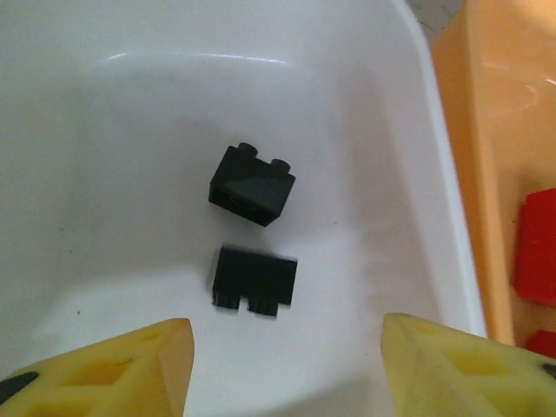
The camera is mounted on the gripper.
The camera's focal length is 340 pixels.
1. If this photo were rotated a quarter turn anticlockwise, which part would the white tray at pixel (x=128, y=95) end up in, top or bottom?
Bottom
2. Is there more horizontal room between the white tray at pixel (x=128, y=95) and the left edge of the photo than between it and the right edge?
No
